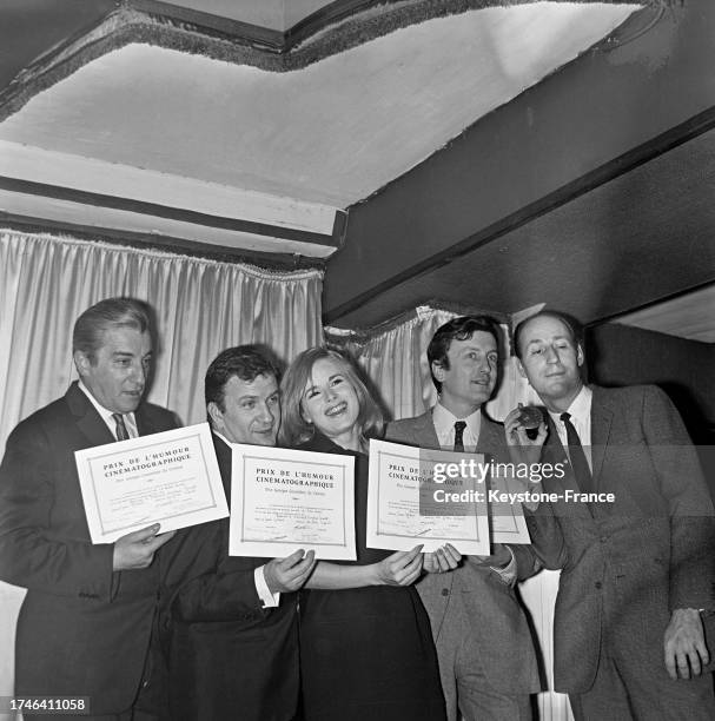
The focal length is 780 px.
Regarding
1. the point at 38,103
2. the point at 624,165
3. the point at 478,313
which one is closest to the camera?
the point at 624,165

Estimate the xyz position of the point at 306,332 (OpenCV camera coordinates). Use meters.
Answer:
(-0.12, -0.06, 1.79)

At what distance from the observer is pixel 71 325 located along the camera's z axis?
1597mm

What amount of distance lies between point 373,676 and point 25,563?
0.68 meters

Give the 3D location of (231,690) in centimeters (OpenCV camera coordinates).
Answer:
(-23, 61, 144)

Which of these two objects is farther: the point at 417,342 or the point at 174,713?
the point at 417,342

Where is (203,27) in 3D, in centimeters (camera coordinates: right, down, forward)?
(-26, -56, 130)

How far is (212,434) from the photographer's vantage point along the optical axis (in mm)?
1576

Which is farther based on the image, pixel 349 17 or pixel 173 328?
pixel 173 328

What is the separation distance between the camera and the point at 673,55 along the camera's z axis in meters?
1.24

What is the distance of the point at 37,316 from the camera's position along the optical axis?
1.58 meters

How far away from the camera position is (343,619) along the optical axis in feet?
4.87

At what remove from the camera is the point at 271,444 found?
1.59 m

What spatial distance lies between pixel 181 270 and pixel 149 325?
0.15 metres

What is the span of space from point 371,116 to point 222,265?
0.47 metres

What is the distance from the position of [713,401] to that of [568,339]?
333 mm

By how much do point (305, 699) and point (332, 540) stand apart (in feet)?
1.01

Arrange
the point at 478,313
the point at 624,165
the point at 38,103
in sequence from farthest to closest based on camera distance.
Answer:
the point at 478,313 > the point at 38,103 > the point at 624,165

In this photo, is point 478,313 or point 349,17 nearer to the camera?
point 349,17

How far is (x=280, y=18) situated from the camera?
4.42 feet

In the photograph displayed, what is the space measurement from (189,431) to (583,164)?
2.81ft

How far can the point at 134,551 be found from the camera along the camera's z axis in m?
1.39

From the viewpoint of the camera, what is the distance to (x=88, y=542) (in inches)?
55.6
